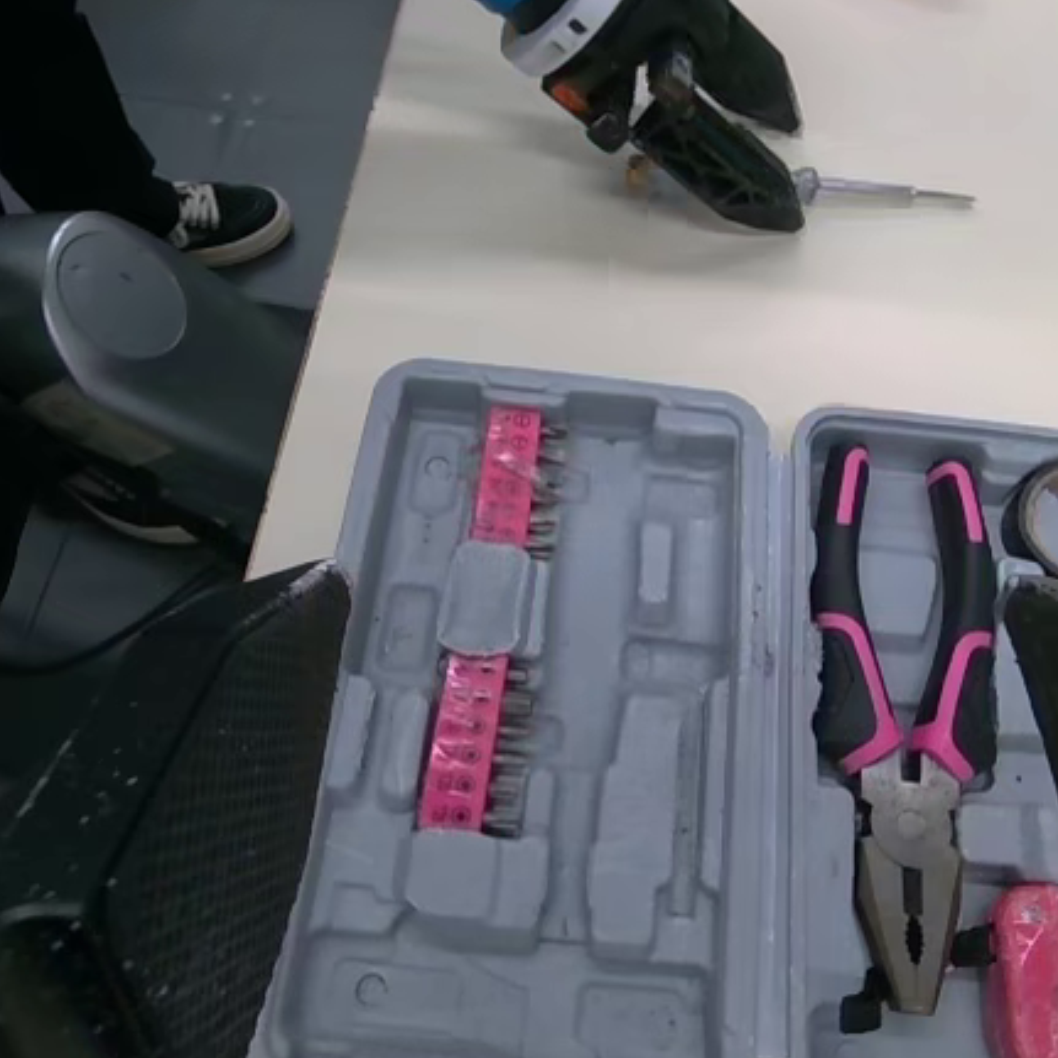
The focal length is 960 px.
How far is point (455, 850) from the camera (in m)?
0.230
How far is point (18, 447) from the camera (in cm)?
38.1
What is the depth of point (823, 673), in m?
0.258
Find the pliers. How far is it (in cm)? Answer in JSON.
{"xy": [907, 779], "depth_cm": 25.4}
